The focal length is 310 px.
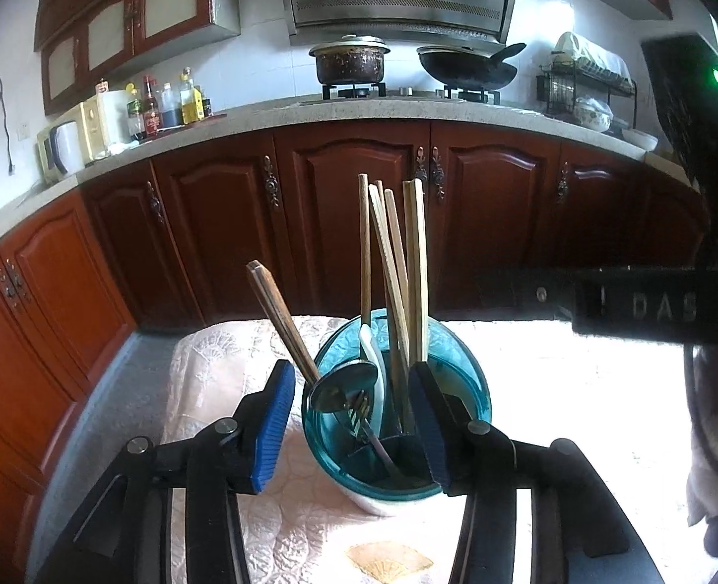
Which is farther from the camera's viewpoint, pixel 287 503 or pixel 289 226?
pixel 289 226

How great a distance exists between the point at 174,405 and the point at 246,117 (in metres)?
0.67

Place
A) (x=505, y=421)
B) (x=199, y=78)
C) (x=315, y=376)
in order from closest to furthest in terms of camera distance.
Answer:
(x=315, y=376) < (x=505, y=421) < (x=199, y=78)

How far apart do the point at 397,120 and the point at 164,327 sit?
1.15 meters

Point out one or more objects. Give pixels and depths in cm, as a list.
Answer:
- cloth [304, 534]: 19.2 cm

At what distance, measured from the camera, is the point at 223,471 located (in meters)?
0.06

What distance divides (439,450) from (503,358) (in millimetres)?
264

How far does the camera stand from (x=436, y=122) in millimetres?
660

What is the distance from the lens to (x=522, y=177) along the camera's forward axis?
0.73 meters

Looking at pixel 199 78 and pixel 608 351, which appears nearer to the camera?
pixel 608 351

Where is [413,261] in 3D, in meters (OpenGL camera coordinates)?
(0.033, 0.018, -0.185)

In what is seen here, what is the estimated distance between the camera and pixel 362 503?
0.581ft

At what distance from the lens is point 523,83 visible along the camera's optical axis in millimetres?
978

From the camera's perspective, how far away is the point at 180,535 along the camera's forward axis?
173 millimetres

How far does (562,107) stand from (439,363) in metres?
1.35

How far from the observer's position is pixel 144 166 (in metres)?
0.70

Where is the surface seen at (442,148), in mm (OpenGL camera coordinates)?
(214, 367, -701)

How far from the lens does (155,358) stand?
1.03m
